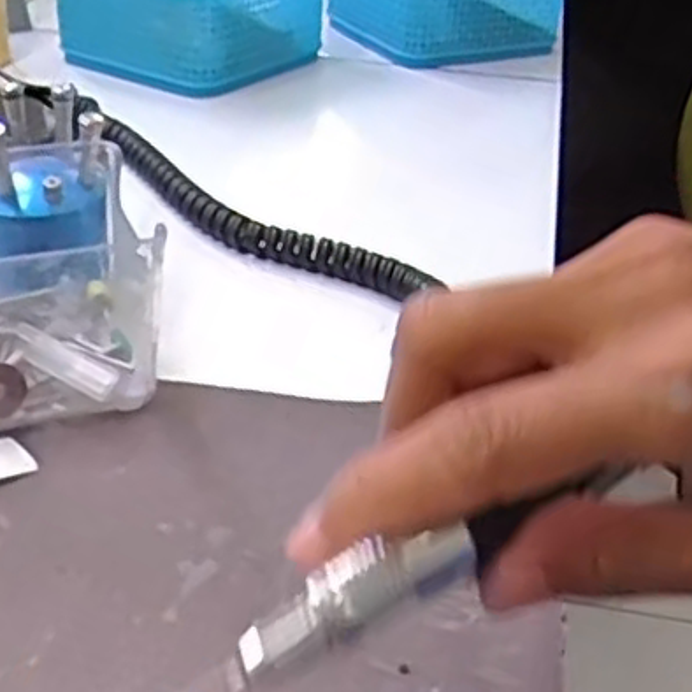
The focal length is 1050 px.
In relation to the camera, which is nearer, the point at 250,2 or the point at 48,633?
the point at 48,633

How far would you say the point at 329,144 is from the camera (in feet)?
2.229

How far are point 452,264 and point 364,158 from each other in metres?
0.095

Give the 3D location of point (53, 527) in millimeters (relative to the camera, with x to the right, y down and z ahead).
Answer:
(-81, 50, 294)

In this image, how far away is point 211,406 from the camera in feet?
1.138

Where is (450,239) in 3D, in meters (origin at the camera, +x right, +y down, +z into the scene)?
(0.070, -0.072, 0.705)

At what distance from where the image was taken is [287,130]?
0.676 metres

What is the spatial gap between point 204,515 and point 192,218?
19.1 cm

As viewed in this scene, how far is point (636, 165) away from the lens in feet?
4.648

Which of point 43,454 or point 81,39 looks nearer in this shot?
point 43,454

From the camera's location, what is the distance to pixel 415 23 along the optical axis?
2.178 ft

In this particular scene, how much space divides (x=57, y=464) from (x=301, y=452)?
7.3cm

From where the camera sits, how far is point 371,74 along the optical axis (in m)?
0.667

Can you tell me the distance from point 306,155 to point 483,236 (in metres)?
0.129

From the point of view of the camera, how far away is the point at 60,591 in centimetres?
27.6

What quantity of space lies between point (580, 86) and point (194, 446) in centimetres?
116.2

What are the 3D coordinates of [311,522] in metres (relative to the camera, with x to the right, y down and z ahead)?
(-0.007, 0.035, 0.209)

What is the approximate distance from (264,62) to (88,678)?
454 millimetres

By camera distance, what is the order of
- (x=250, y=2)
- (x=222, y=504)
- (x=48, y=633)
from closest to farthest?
(x=48, y=633), (x=222, y=504), (x=250, y=2)

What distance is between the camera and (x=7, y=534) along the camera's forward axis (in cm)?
29.0

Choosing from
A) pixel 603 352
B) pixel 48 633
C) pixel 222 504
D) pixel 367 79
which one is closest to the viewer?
pixel 603 352

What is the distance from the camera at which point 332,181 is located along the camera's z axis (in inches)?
27.28

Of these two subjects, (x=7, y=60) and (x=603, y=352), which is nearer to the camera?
(x=603, y=352)
